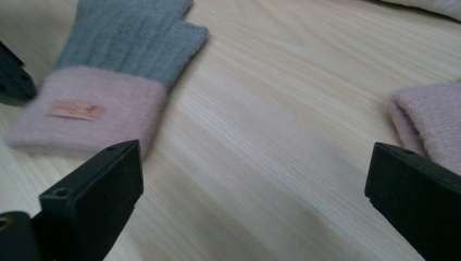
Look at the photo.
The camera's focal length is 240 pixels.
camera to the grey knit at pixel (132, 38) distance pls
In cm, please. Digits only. 16.6
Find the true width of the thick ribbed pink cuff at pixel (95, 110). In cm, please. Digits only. 7.7
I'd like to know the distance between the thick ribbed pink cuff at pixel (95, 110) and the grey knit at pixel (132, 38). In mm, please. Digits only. 63
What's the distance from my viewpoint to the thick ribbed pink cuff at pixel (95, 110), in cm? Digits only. 13.2
